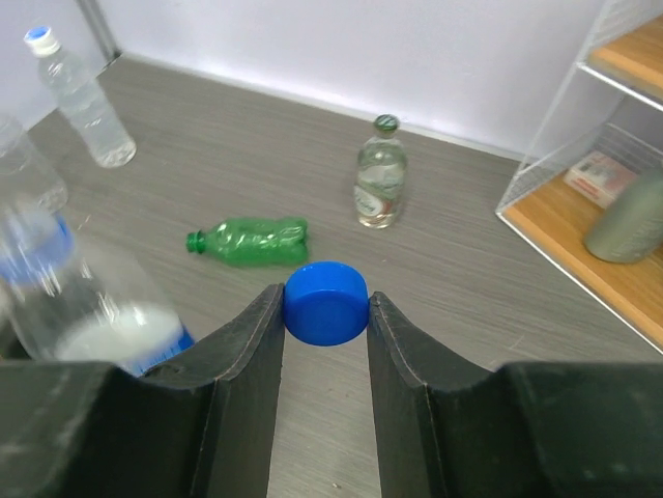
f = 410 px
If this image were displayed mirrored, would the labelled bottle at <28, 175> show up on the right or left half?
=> Right
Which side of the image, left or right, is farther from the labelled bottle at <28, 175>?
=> Right
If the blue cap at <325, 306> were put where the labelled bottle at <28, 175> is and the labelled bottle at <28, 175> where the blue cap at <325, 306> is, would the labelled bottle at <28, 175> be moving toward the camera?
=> Yes
